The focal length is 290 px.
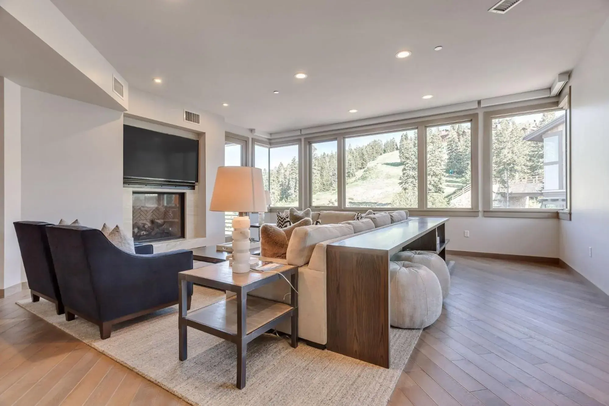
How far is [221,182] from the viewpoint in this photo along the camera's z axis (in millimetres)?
1824

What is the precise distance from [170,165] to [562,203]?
6156 mm

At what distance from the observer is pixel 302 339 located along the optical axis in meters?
2.06

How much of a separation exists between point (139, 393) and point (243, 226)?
103 centimetres

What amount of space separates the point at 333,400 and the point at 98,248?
179 cm

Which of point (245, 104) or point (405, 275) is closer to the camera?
point (405, 275)

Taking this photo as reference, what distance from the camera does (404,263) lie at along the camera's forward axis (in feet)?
8.46

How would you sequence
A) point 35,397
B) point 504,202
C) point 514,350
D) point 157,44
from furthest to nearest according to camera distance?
point 504,202
point 157,44
point 514,350
point 35,397

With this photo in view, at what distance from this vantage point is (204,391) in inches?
59.9

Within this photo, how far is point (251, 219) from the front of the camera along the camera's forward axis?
6.39m

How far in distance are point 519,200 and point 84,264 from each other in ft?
18.6

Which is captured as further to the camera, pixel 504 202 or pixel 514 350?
pixel 504 202

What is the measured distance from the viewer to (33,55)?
2.54m

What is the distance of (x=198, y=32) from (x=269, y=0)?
0.86 m

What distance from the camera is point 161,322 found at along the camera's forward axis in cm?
241

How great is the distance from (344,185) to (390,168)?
1.04m

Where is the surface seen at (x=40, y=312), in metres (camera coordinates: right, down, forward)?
(-2.38, 0.98, 2.63)

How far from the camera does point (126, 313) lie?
2215 mm

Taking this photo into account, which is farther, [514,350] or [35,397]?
[514,350]

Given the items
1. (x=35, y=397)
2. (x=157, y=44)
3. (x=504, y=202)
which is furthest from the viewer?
(x=504, y=202)

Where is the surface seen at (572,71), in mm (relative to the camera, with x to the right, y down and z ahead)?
(3417, -1678, 3715)

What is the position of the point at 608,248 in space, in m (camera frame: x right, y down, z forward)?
(2.82, 0.42, 2.71)

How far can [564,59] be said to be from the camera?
11.2 ft
